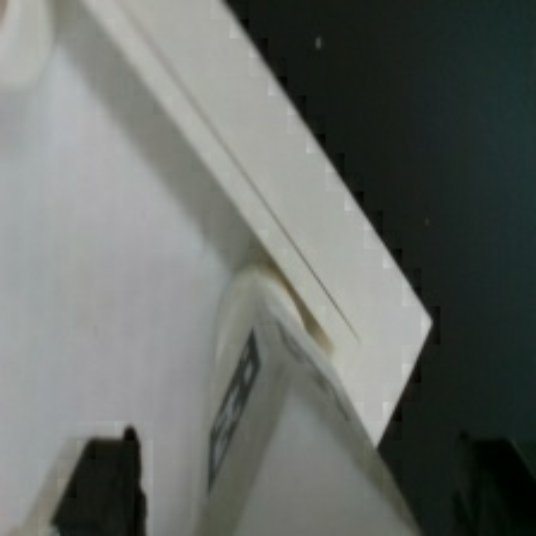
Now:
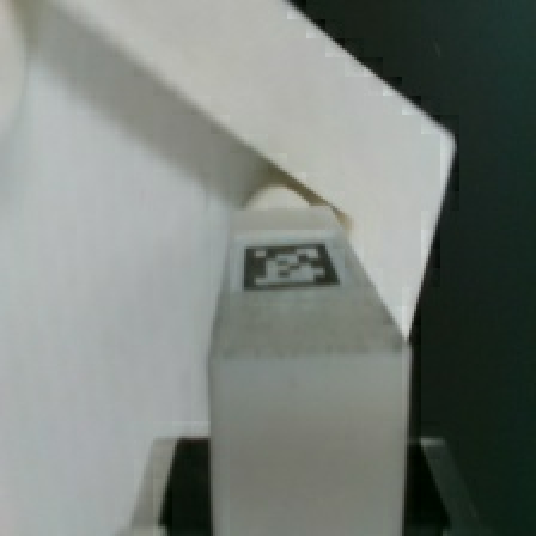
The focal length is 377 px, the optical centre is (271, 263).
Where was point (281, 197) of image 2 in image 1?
[275, 287]
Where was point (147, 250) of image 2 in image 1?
[140, 266]
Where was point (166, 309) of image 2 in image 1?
[148, 330]
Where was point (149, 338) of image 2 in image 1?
[127, 349]
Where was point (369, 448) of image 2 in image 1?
out of view
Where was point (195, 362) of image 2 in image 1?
[167, 392]
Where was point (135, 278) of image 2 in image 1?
[123, 287]
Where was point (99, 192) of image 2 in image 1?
[103, 191]
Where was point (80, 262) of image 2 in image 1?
[72, 246]
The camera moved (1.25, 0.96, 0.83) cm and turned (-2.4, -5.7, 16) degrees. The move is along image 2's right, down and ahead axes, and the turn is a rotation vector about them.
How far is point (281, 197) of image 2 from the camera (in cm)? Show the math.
Match in image 1: (275, 287)
Lens distortion: small, but non-square pixels can throw off triangulation
Depth by eye ≈ 13.0 cm
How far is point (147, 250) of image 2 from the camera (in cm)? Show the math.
Match in image 1: (140, 266)
Lens distortion: small
Corrected for the turn = (140, 266) rotated by (2.4, 5.7, -16) degrees = (184, 280)
Shift in x = 184 - 147 = 37 px
Pixels from centre = 184 - 271 = -87 px
Depth = (focal length · move right - pixels from centre · move ahead) / shift = (377 · 1.25 - (-87) · 0.83) / 37 = (471.25 - (-72.21)) / 37 = 543.46 / 37 = 14.7 cm
